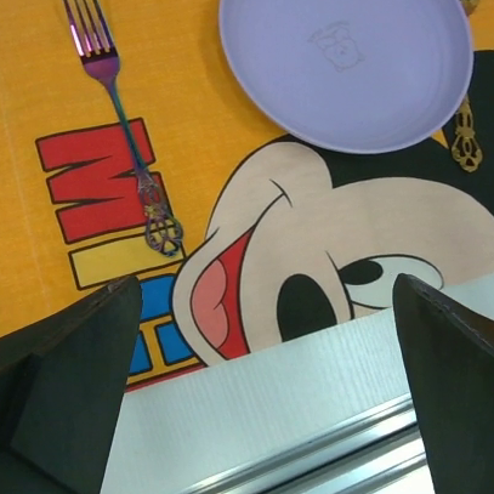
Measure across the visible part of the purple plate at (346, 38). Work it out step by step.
True size ≈ 19.6 cm
Opposite edges: (223, 44), (471, 44)
Apparent size = 471 - 223 = 248 px
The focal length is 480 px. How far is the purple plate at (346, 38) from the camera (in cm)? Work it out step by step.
Depth = focal length * true size / apparent size = 480 * 19.6 / 248 = 37.9 cm
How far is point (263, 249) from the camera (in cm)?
33.2
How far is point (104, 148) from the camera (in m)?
0.33
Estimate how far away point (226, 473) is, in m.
0.30
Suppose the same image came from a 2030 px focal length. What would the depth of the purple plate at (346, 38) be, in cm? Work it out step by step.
Depth = focal length * true size / apparent size = 2030 * 19.6 / 248 = 160.4 cm
